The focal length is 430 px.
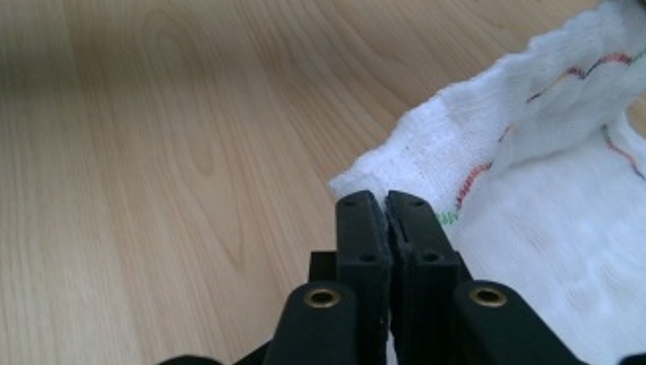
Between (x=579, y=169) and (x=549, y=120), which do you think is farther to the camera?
(x=579, y=169)

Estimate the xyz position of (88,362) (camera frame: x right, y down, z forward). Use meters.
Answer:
(-0.080, 0.062, 0.149)

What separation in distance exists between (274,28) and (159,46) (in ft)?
0.224

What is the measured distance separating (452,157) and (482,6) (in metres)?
0.211

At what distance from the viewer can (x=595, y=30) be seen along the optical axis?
181 mm

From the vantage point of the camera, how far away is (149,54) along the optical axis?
242 millimetres

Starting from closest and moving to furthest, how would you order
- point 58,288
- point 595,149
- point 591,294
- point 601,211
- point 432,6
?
1. point 58,288
2. point 591,294
3. point 601,211
4. point 595,149
5. point 432,6

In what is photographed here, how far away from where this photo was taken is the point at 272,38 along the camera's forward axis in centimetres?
26.4

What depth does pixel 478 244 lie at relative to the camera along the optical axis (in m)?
0.192

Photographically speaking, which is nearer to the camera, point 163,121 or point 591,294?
point 591,294

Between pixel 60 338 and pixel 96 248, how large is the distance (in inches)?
1.38

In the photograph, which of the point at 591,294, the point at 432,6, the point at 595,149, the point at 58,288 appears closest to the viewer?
the point at 58,288

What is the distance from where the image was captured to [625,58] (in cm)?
19.1

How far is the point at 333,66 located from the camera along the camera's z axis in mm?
256

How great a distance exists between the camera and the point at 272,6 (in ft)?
0.926

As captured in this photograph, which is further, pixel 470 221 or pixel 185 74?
pixel 185 74

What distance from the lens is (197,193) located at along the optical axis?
0.636ft

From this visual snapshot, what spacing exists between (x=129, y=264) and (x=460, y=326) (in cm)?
14.4

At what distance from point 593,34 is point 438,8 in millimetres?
146

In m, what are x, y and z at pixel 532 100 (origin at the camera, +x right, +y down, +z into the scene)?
(0.091, -0.036, 0.183)

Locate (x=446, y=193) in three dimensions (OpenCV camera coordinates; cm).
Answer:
(4.5, 0.4, 15.5)

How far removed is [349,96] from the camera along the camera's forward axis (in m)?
0.244

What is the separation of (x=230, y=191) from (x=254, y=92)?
0.065m
